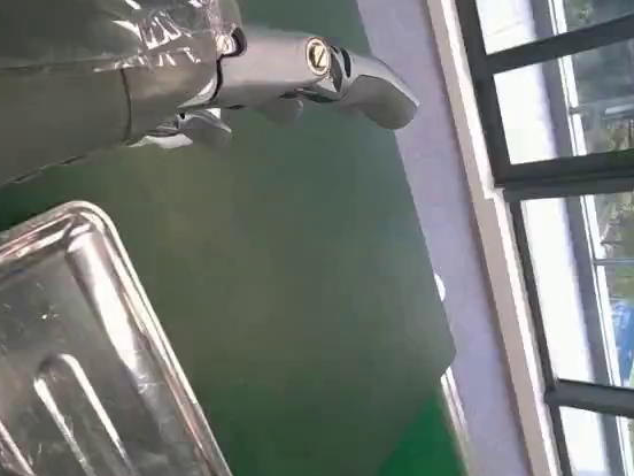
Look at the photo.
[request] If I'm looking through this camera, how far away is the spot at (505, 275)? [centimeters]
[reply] Somewhere near 255.4cm.
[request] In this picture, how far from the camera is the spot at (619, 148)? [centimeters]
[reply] Around 229.9cm.
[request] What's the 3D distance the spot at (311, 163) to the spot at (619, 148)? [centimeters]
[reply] Best guess: 228.4cm.
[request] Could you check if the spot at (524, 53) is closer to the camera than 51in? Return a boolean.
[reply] False
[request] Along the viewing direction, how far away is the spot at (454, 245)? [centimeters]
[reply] 229.2cm or so.
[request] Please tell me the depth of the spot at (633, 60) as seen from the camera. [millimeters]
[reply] The spot at (633, 60) sits about 2172mm away.
